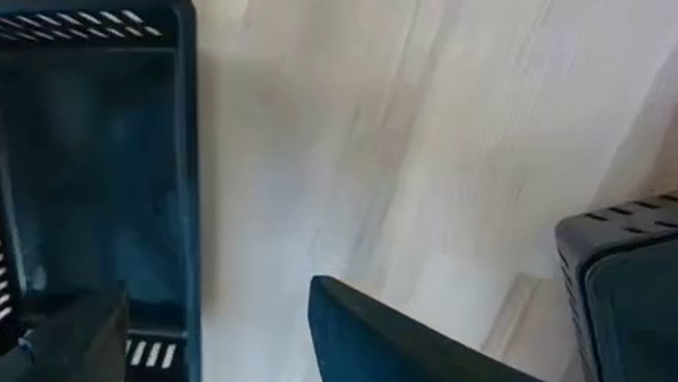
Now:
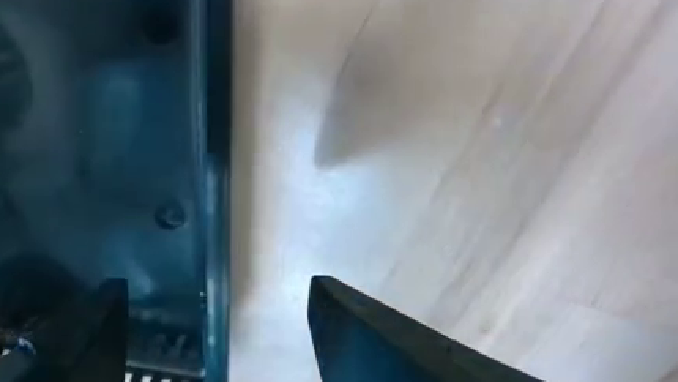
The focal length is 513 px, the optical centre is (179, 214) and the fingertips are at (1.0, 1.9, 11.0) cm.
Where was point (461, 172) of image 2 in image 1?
[343, 164]
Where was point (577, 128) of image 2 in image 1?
[405, 131]
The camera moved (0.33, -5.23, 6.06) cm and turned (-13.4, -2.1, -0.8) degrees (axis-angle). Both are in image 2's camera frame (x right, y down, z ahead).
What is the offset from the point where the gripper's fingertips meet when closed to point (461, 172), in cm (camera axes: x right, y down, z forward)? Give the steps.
Match in image 1: (343, 164)
Lens distortion: small
With the camera's turn undone = (343, 164) rotated by (13.4, 2.1, 0.8) degrees = (375, 39)
Shift in y = 39 − 172 = -133 px
Pixels from centre = 39 − 214 = -175 px
Depth = (focal length × move down − pixels from centre × move ahead) ÷ shift = (513 × (-5.23) − (-175) × 6.06) ÷ (-133) = (-2682.99 − (-1060.5)) ÷ (-133) = -1622.49 ÷ (-133) = 12.2 cm
Right of the camera = (x − centre x) × depth ÷ focal length = (461 − 179) × 12.2 ÷ 513 = 6.7 cm
Down from the camera = (y − centre y) × depth ÷ focal length = (172 − 214) × 12.2 ÷ 513 = -1.0 cm
Offset = (right, down, depth) − fingertips = (6.7, -1.0, 12.2) − (1.0, 1.9, 11.0) = (5.7, -2.9, 1.2) cm
Would the fingertips close on that exact spot? no
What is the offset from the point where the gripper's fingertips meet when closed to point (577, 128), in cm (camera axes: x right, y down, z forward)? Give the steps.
Match in image 1: (405, 131)
Lens distortion: small
With the camera's turn undone = (405, 131) rotated by (13.4, 2.1, 0.8) degrees = (447, 1)
Shift in x = 447 − 577 = -130 px
Pixels from centre = 447 − 179 = 268 px
Depth = (focal length × move right − pixels from centre × move ahead) ÷ shift = (513 × 0.33 − 268 × 6.06) ÷ (-130) = (169.29 − 1624.08) ÷ (-130) = -1454.79 ÷ (-130) = 11.2 cm
Right of the camera = (x − centre x) × depth ÷ focal length = (577 − 179) × 11.2 ÷ 513 = 8.7 cm
Down from the camera = (y − centre y) × depth ÷ focal length = (128 − 214) × 11.2 ÷ 513 = -1.9 cm
Offset = (right, down, depth) − fingertips = (8.7, -1.9, 11.2) − (1.0, 1.9, 11.0) = (7.7, -3.8, 0.2) cm
Would the fingertips close on that exact spot? no
